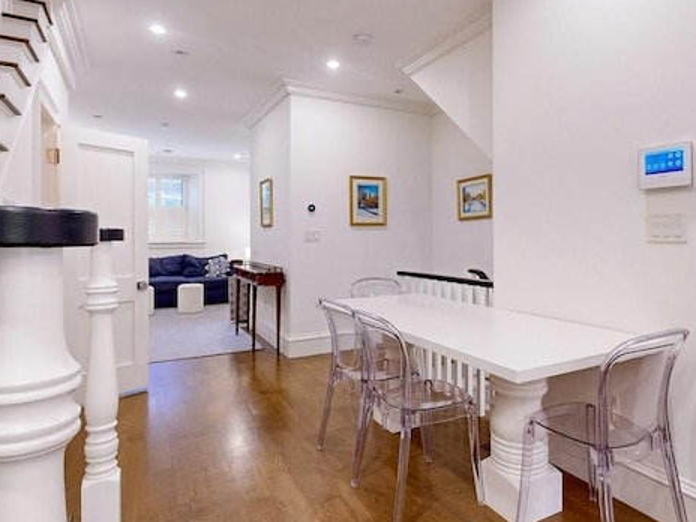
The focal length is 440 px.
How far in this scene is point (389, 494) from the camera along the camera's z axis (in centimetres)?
209

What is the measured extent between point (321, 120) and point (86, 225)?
420cm

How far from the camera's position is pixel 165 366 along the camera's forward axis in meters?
4.05

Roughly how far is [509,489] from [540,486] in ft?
0.43

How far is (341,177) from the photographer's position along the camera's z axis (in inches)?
179

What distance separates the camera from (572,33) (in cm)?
219

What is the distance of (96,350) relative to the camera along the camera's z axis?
115cm

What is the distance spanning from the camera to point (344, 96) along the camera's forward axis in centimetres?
451

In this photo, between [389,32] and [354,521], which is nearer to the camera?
[354,521]

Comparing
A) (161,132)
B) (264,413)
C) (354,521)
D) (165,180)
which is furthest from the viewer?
(165,180)

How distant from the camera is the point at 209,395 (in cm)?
333

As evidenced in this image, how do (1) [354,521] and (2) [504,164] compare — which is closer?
(1) [354,521]

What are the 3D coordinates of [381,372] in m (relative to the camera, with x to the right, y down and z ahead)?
(0.18, 0.61, 2.44)

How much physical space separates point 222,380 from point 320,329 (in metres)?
1.14

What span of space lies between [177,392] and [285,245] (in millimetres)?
1731

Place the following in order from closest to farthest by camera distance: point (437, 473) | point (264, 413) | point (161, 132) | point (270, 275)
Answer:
point (437, 473)
point (264, 413)
point (270, 275)
point (161, 132)

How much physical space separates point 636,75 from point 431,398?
1675 mm

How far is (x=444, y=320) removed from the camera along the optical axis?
2271 mm

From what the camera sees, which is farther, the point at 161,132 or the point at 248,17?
the point at 161,132

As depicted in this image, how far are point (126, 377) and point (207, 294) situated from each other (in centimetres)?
435

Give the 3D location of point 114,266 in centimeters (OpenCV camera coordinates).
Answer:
(-174, 4, 325)

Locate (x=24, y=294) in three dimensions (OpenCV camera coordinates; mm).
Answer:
(-303, 31, 408)

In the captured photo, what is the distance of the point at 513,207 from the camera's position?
257 cm
